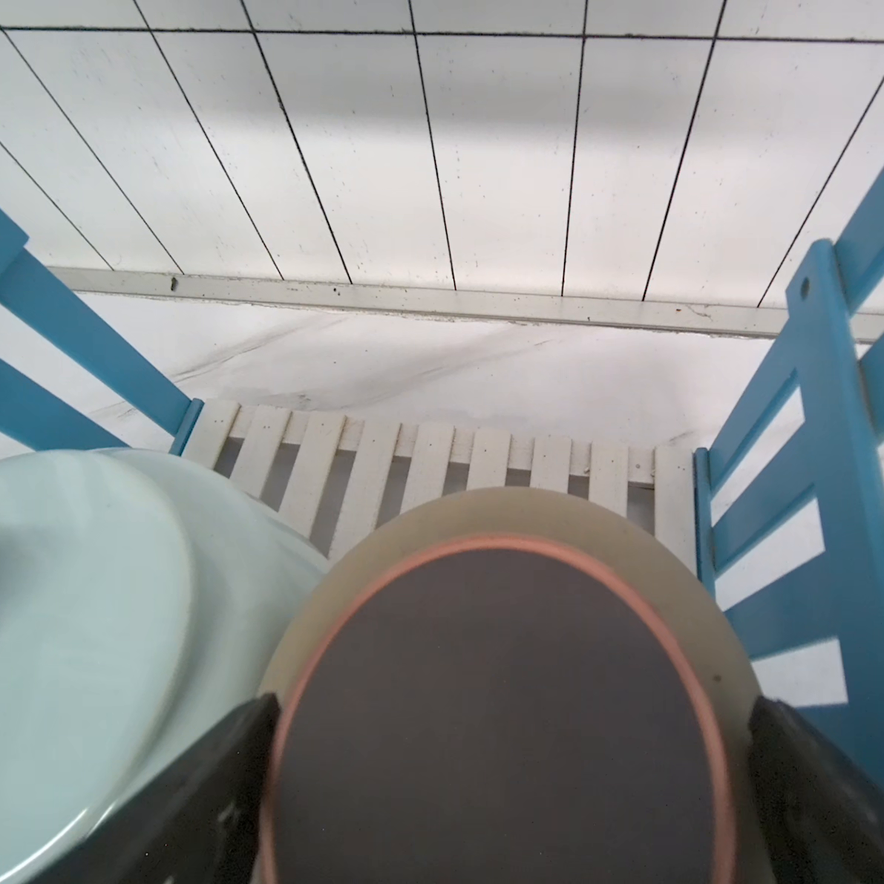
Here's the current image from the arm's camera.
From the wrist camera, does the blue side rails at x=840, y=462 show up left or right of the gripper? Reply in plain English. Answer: That's right.
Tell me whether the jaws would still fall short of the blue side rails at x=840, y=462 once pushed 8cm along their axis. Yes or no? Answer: no
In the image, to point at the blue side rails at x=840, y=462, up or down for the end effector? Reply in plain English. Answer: Up, in the camera frame.
